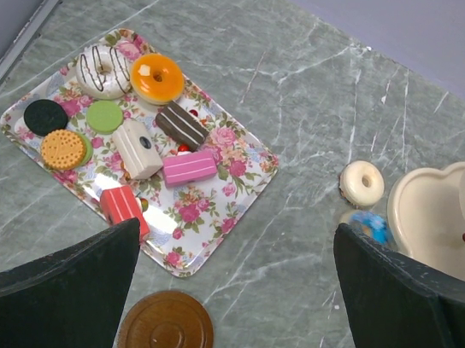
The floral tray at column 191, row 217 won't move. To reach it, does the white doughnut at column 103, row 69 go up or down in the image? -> down
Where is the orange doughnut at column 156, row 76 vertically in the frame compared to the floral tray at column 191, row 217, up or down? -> up
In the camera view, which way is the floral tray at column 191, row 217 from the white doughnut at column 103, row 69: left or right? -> right
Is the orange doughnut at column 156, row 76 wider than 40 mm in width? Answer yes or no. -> yes
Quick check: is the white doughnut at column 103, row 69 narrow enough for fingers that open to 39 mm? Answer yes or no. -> no
